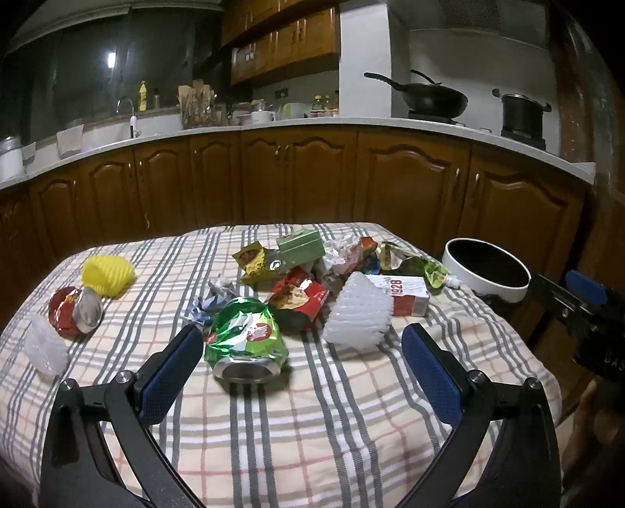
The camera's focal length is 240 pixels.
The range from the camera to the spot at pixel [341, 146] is 37.1 in.
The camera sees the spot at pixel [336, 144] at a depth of 37.6 in.
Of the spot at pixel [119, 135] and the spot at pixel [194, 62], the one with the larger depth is the spot at pixel [194, 62].
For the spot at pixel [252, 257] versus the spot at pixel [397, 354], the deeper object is the spot at pixel [252, 257].
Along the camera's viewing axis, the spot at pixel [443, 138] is 24.8 in out.
